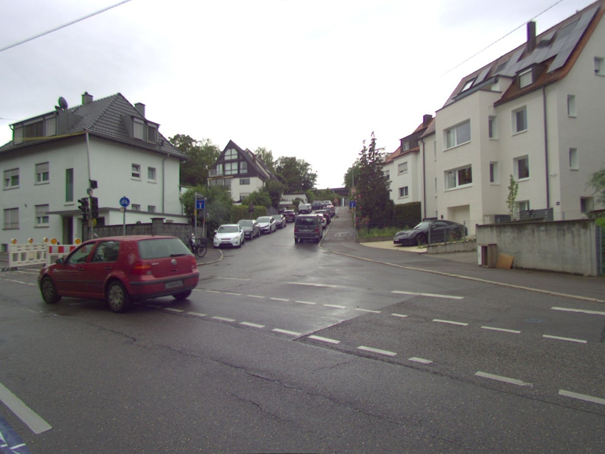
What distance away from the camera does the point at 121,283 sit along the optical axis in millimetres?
6718

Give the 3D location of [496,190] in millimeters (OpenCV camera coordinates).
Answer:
(12881, -2367, 25689)

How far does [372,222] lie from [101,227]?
794 inches

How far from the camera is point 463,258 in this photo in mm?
16191

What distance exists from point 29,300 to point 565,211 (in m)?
25.1

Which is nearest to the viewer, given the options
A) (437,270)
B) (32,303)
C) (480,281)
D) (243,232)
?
(32,303)

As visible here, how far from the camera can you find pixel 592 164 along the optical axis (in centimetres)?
2268

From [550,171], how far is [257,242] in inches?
762

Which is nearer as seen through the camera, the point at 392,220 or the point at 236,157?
the point at 392,220

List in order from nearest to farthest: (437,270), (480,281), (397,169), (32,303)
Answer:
1. (32,303)
2. (480,281)
3. (437,270)
4. (397,169)

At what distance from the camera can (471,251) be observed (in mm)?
18381

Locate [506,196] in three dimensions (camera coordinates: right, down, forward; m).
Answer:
(13.33, -1.92, 25.36)

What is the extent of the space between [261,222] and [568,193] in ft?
81.7

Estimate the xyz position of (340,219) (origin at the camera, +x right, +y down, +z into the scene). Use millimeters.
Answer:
(5287, -1025, 53525)

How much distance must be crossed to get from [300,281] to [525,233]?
7503 millimetres

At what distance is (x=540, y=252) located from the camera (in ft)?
39.2

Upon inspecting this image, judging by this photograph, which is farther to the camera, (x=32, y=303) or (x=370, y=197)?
(x=370, y=197)

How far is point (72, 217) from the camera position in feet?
75.1

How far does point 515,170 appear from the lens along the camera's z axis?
24829mm

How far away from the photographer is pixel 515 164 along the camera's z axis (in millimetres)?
24842

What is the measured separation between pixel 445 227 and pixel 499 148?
1109 centimetres

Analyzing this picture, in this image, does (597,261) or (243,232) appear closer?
(597,261)

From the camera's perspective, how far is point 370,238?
26891 millimetres
